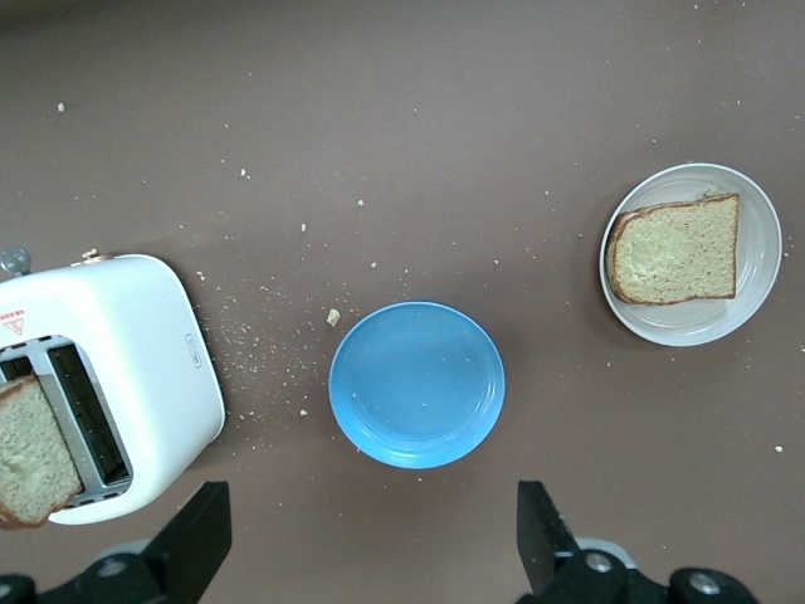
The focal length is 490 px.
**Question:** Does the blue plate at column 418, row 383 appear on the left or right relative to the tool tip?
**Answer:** right

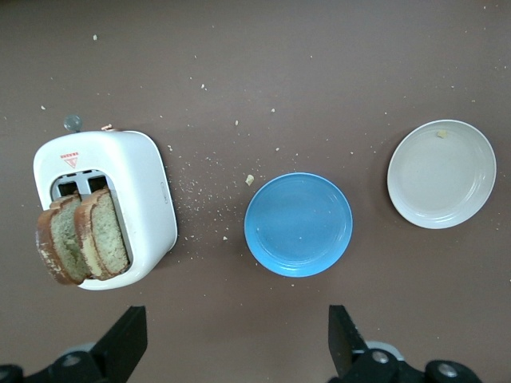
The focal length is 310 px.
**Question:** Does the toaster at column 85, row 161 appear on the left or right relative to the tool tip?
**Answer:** left

